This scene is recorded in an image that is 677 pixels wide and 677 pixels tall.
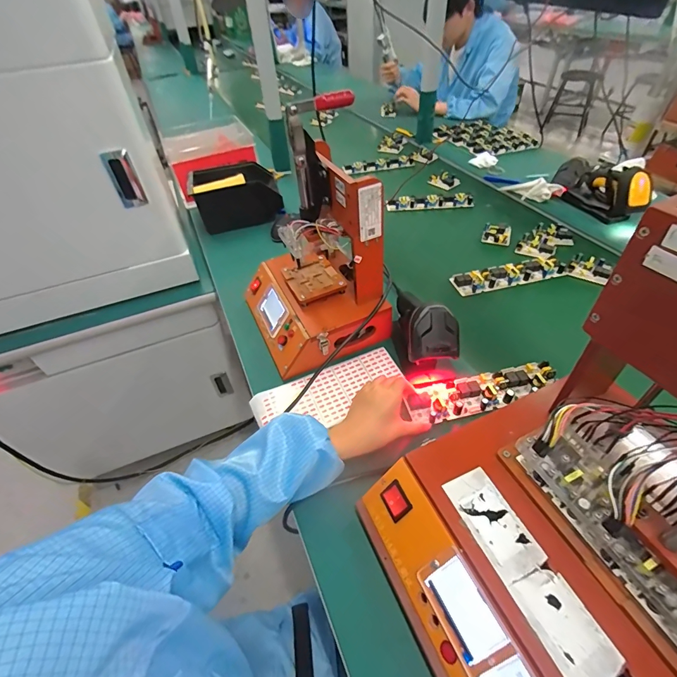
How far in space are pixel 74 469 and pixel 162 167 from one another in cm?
89.2

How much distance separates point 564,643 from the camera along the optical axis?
297 mm

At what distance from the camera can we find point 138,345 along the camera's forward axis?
0.943 m

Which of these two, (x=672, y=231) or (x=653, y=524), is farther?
(x=653, y=524)

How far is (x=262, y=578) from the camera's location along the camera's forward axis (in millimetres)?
1077

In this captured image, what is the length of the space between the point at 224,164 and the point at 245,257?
31.3 cm

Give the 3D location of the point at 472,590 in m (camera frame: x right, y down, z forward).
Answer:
(0.124, 0.231, 0.338)

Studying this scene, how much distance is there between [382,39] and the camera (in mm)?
1553

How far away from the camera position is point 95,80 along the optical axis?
0.703m

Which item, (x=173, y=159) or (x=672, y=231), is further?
(x=173, y=159)

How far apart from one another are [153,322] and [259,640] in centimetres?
70.2

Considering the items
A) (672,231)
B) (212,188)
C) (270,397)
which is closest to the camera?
(672,231)

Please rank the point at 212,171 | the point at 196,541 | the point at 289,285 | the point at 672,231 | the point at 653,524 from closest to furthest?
the point at 672,231
the point at 653,524
the point at 196,541
the point at 289,285
the point at 212,171

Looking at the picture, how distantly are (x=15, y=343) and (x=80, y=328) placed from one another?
0.131 m

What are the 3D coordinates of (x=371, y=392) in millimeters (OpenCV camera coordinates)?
(47, 77, 525)

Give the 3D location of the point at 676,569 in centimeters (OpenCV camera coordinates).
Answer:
(26.6, 18.2, 28.9)

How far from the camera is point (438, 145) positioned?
1.339 meters

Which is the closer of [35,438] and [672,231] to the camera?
[672,231]

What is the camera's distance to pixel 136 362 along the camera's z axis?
0.978 metres

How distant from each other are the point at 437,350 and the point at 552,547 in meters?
0.268

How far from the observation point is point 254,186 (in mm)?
946

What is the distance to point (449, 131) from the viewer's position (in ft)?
4.535

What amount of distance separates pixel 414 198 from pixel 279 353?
2.194 feet
